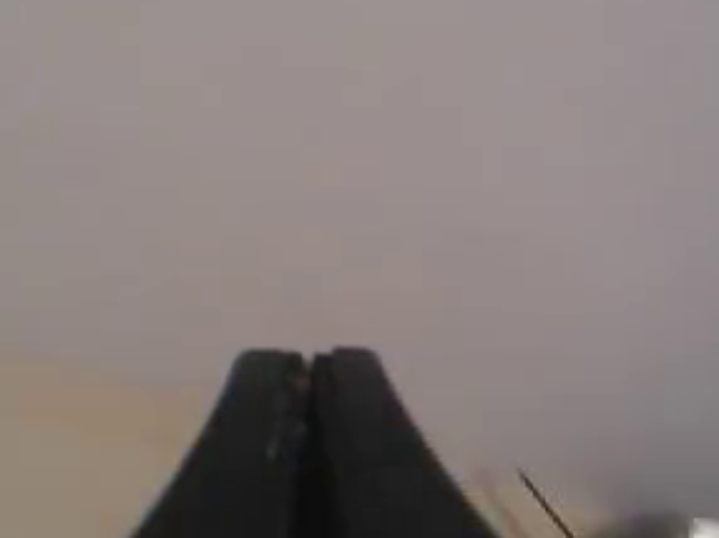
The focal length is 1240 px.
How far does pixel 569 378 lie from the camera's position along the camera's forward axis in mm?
648

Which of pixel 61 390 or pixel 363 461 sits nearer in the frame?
pixel 363 461

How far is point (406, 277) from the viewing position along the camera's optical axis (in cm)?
60.8

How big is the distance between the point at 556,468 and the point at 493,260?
149 mm

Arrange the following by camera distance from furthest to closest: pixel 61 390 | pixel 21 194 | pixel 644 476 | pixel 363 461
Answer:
pixel 644 476 → pixel 61 390 → pixel 21 194 → pixel 363 461

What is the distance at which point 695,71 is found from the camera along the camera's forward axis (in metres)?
0.53

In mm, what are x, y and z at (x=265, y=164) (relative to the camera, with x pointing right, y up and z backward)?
(-43, 48, -567)

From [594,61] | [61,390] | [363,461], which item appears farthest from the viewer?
[61,390]

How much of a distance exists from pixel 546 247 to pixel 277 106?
147 mm

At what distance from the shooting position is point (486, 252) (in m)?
0.60

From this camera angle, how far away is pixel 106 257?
605 mm

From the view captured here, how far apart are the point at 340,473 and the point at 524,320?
536 mm

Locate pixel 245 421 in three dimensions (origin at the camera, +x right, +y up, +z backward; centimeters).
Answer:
(-0.9, -1.2, -10.2)

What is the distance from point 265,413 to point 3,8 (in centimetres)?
45.7

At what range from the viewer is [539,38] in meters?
0.53

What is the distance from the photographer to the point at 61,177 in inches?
22.62

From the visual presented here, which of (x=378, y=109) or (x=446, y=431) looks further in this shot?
(x=446, y=431)

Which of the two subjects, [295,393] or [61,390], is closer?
[295,393]

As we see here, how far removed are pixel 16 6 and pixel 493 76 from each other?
0.21 m

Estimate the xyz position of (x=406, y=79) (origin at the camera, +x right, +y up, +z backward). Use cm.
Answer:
(2.1, 8.3, -53.8)

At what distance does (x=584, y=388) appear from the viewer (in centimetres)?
65.3

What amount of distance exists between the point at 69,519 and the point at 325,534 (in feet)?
1.65

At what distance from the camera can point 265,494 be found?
0.09 meters
